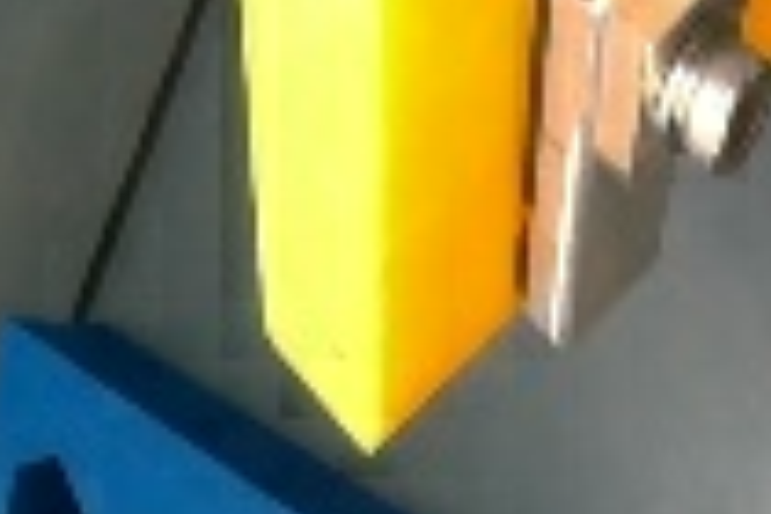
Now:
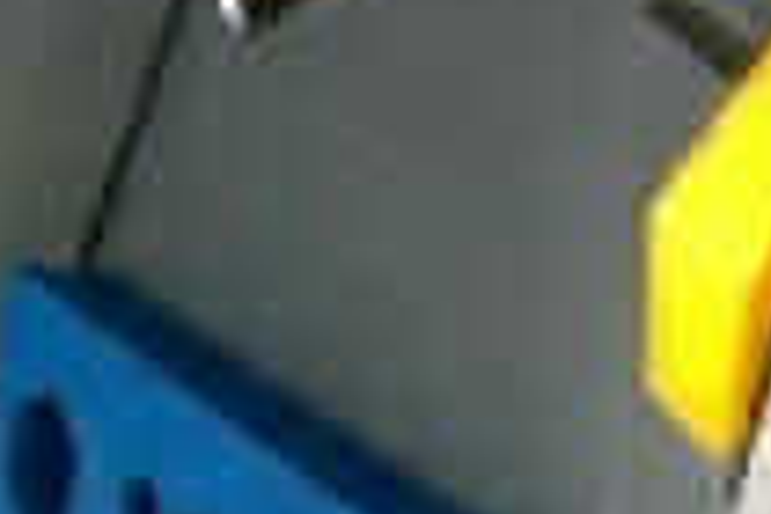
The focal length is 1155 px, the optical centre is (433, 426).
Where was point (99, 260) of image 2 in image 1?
[96, 311]
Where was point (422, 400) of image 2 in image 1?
[458, 459]
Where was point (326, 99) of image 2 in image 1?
hidden
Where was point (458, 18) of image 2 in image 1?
hidden
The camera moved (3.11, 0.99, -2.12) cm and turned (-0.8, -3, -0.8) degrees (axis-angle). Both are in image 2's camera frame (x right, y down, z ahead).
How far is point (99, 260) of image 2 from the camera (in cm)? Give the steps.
Match in image 1: (96, 311)
Lens distortion: small, but non-square pixels can throw off triangulation
Depth ≈ 47.9 cm
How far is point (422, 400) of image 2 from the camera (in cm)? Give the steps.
Match in image 1: (458, 459)
Lens distortion: small
Without the rotation = (458, 459) rotated by (0.8, 3, 0.8) degrees = (518, 444)
Disparity in x = 518 − 422 = 96 px
Pixels from centre = 518 − 433 = 85 px
Depth = (focal length × move right − pixels from centre × move ahead) ÷ disparity = (1155 × 3.11 − 85 × (-2.12)) ÷ 96 = (3592.05 − (-180.2)) ÷ 96 = 3772.25 ÷ 96 = 39.3 cm
